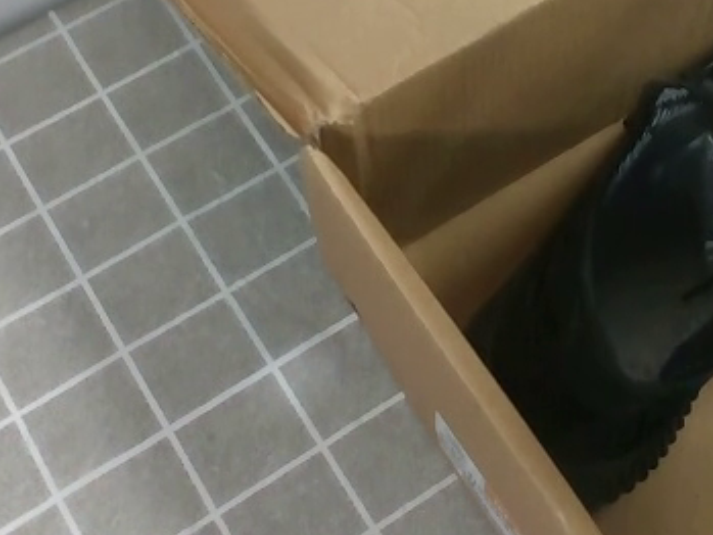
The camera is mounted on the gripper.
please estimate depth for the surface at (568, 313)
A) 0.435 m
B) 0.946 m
A)
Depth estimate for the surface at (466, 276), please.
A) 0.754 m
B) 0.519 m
B)
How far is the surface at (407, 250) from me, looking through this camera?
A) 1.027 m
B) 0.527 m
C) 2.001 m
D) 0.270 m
B)
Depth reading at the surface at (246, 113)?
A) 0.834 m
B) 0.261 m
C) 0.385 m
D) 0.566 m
D)
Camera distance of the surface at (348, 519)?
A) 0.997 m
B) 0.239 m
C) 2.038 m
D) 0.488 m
D)
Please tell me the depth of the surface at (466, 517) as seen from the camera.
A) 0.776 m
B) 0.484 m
B)
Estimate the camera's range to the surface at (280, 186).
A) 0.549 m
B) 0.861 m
A)
